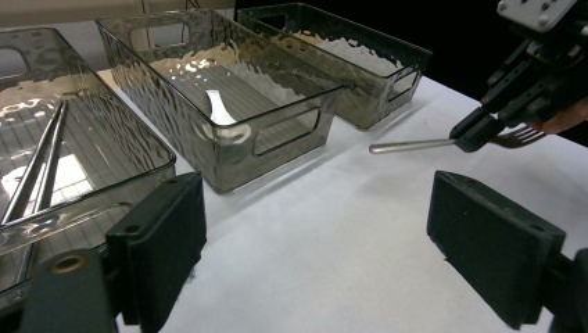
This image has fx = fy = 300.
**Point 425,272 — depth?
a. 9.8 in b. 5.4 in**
a

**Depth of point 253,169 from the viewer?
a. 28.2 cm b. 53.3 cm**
a

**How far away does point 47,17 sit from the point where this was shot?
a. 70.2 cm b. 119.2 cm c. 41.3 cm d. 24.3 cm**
b

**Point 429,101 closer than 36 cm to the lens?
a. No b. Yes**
a

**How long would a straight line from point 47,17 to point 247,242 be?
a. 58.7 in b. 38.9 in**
a

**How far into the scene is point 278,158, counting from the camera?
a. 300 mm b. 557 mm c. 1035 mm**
a

